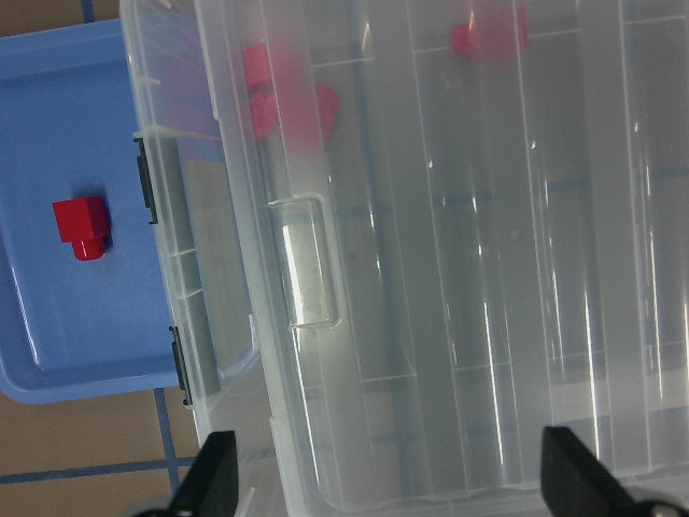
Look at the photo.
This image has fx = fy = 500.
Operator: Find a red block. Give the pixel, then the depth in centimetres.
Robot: (81, 223), 44.4 cm
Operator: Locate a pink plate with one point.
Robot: No pink plate in this image.
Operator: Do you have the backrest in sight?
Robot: No.
